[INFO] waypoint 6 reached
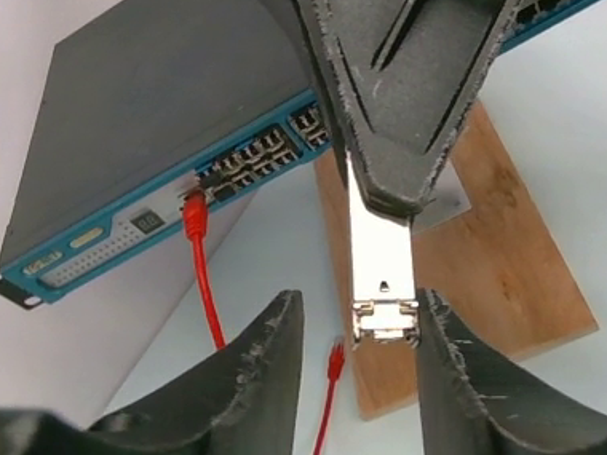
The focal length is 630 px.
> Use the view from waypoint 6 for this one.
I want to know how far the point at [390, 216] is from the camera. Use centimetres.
14.7 cm.
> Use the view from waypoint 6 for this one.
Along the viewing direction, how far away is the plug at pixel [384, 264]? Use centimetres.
14.4 cm.
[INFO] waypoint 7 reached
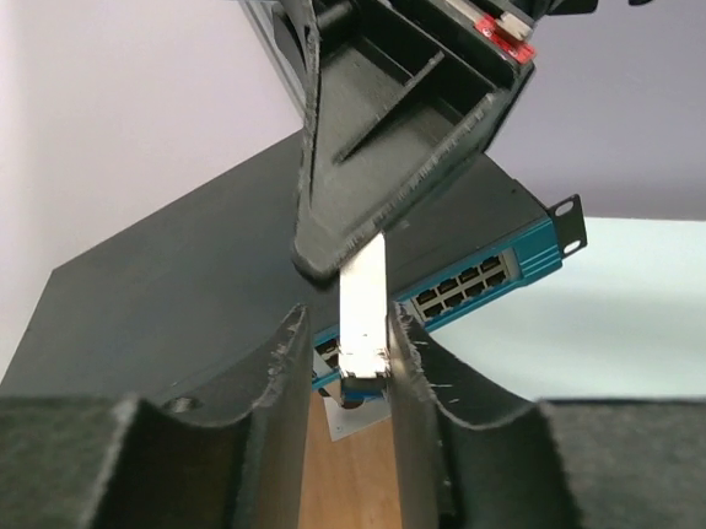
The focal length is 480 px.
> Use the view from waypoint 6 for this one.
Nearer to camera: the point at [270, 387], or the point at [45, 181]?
The point at [270, 387].
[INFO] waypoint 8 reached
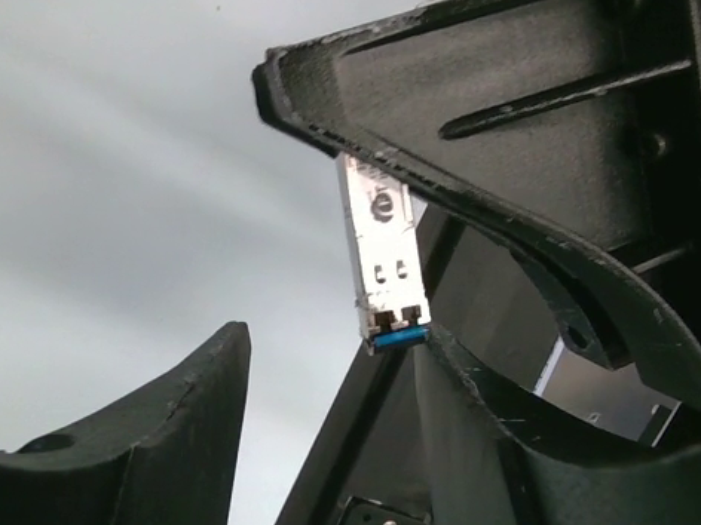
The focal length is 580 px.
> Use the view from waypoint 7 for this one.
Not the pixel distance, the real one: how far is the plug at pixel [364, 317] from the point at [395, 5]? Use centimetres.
10.8 cm.
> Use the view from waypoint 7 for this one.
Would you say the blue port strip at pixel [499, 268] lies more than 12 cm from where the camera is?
Yes.
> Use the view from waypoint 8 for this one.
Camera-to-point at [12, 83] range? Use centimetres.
34.4 cm.
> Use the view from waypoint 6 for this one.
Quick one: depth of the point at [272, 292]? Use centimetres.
70.2 cm.
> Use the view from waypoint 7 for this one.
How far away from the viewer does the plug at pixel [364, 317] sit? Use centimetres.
14.5 cm.
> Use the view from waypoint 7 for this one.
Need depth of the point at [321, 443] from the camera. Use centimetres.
58.1 cm.
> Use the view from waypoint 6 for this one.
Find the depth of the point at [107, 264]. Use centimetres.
42.0 cm.
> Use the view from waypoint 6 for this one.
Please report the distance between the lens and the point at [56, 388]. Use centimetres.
68.9 cm.
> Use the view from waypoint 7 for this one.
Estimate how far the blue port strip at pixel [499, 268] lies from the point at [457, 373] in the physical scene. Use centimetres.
20.3 cm.
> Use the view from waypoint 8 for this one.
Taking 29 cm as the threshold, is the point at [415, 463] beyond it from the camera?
Yes.
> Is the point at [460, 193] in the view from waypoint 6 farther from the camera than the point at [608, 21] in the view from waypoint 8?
Yes.
